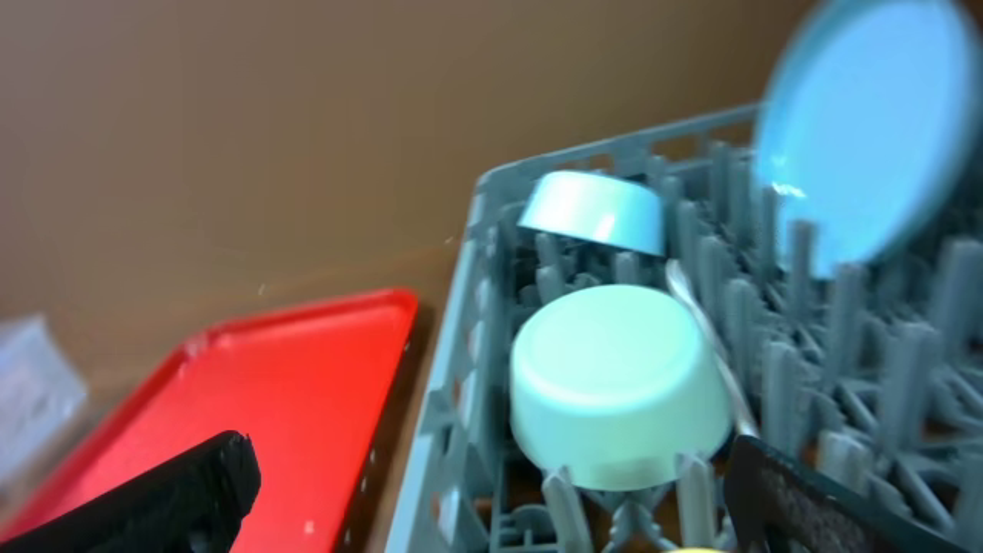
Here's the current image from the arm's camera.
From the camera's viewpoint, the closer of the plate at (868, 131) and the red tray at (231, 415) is the plate.
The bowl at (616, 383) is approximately 10 cm in width.
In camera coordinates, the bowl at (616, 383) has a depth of 22 cm.
